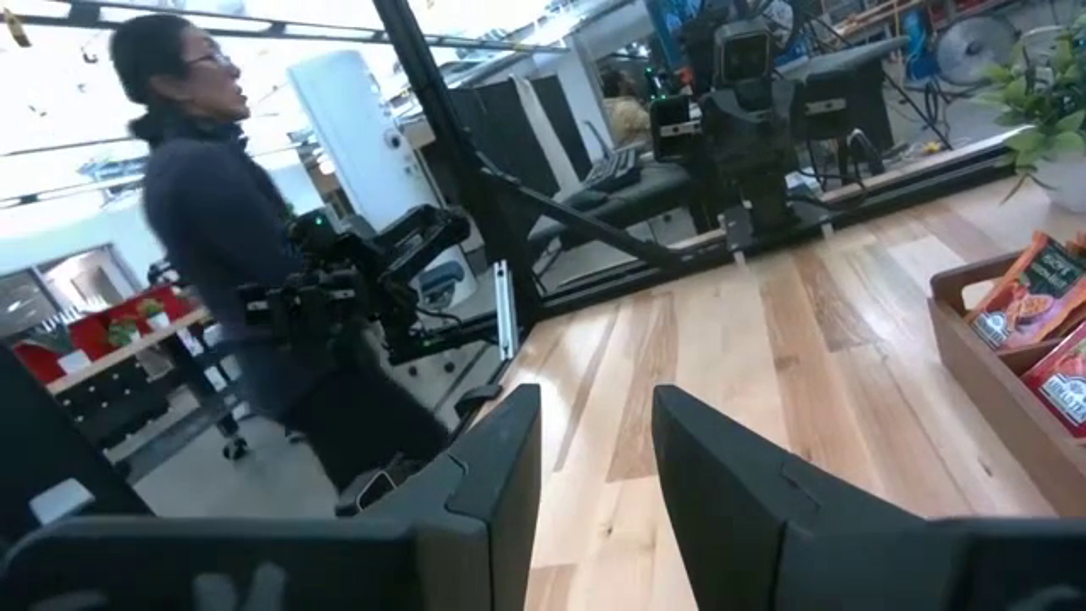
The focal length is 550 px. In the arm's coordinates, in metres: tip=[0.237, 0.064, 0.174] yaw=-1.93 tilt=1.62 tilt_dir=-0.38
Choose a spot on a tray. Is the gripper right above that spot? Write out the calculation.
Tray: pixel (1049, 452)
Spot straight below the gripper: below the picture
Gap right in the picture: about 0.170 m
Gap up in the picture: about 0.114 m
Picture right, in the arm's axes = (cos(yaw), sin(yaw)) = (cos(-1.93), sin(-1.93)) = (-0.352, -0.936)
Picture up, in the arm's axes = (-sin(yaw), cos(yaw)) = (0.936, -0.352)
Move = gap right * picture right + gap up * picture up = 0.170 * (-0.352, -0.936) + 0.114 * (0.936, -0.352) = (0.047, -0.199) m
New position = tip + move = (0.237, 0.064) + (0.047, -0.199) = (0.284, -0.135) m
Length of the move = sqrt(0.047^2 + (-0.199)^2) = 0.204 m
Lined up (within 0.02 m)? 0.204 >= 0.02, so no
